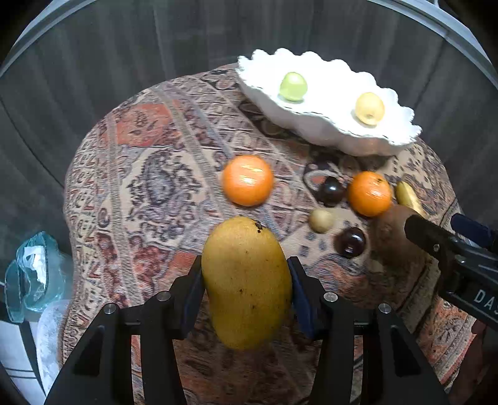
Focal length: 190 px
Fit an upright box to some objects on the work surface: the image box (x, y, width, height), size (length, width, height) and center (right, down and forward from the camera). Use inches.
- orange tangerine: [222, 155, 52, 52]; [1.6, 1.4, 1.3]; [-0.1, -0.6, 6.5] in
- small beige round fruit: [308, 208, 27, 25]; [0.8, 0.7, 0.7]; [2.5, 0.7, 6.2] in

